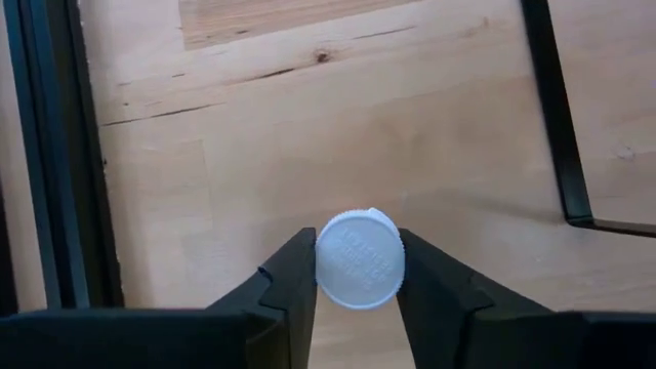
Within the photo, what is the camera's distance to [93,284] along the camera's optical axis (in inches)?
5.76

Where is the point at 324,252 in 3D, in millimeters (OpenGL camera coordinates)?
(-2, -18, -93)

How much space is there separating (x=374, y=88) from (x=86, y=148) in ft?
0.455

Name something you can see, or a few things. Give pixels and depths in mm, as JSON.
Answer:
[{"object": "white cap", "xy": [358, 259], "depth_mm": 92}]

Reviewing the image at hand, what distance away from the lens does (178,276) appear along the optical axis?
0.514 ft

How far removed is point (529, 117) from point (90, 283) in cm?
20.9

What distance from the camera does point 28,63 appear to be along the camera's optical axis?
153 mm

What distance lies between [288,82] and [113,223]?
0.356 feet

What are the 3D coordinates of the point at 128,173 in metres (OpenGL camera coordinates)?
(-0.097, 0.007, -0.159)

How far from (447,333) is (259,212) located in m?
0.107

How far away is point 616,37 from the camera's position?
146 millimetres

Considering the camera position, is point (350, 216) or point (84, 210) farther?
point (84, 210)

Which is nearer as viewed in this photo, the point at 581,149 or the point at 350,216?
the point at 350,216

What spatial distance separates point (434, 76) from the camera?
0.498 ft

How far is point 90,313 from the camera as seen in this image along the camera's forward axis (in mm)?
35

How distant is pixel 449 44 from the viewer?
0.496ft

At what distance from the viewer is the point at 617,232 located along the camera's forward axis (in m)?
0.140
